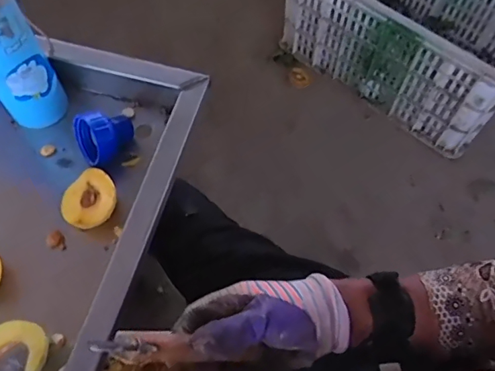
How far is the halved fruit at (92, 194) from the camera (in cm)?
52.0
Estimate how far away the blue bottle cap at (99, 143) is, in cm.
54.9
